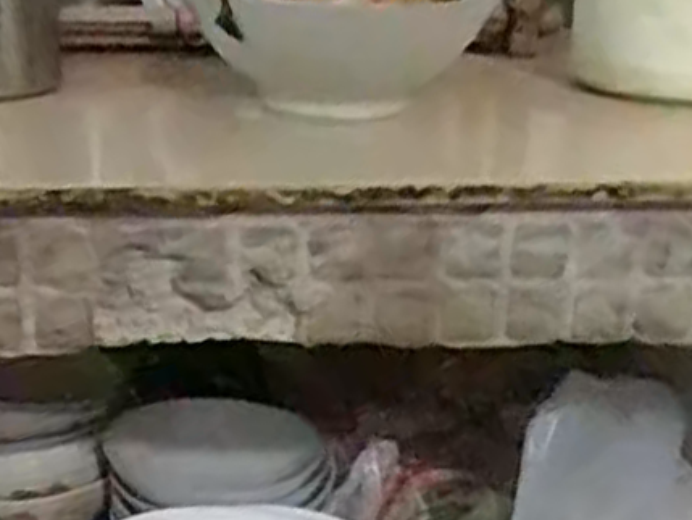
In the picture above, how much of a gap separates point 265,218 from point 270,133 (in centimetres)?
29.0

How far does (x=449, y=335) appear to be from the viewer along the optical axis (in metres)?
0.47

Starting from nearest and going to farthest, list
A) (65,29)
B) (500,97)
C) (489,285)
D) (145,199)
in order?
(145,199) < (489,285) < (65,29) < (500,97)

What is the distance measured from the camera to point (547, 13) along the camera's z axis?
29.06 inches

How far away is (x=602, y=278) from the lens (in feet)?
1.53

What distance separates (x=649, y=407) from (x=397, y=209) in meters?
0.34

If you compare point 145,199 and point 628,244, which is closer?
point 145,199

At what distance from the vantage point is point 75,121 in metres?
0.61

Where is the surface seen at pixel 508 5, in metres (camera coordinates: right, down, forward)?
(0.097, -0.153, 0.707)

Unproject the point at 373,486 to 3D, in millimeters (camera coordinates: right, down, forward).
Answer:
(19, 157, 775)

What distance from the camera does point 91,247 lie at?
0.43m

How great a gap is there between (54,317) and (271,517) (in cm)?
28.8

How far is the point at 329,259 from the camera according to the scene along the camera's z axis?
1.461ft

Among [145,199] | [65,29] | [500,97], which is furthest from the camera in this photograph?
[500,97]

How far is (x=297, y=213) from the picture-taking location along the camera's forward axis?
17.17 inches

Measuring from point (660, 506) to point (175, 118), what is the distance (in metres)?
0.36

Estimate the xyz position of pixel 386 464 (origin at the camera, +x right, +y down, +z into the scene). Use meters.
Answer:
(0.028, 0.141, 0.775)

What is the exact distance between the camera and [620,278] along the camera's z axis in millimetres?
470

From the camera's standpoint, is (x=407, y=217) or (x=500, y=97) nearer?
(x=407, y=217)

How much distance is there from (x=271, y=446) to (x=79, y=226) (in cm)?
43.5

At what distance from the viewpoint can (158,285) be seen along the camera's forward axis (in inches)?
17.38

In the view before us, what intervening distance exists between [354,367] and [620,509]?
232 millimetres
